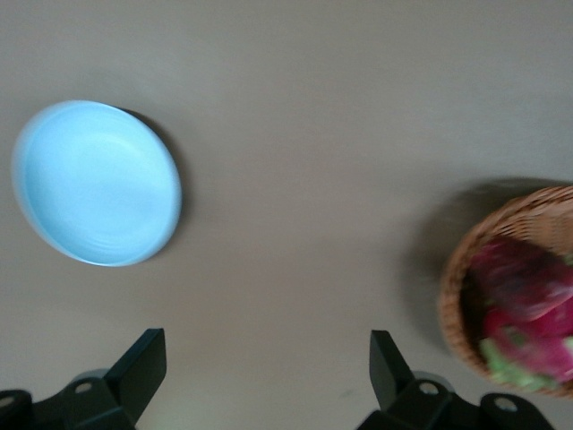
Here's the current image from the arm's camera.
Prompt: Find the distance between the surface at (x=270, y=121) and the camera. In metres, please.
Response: Measured from the camera, the surface at (x=270, y=121) is 0.402 m away.

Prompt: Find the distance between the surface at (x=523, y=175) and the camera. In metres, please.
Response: Measured from the camera, the surface at (x=523, y=175) is 0.398 m away.

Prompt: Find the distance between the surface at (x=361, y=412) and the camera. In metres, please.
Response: Measured from the camera, the surface at (x=361, y=412) is 0.500 m away.

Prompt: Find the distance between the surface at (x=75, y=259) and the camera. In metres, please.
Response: Measured from the camera, the surface at (x=75, y=259) is 0.467 m away.

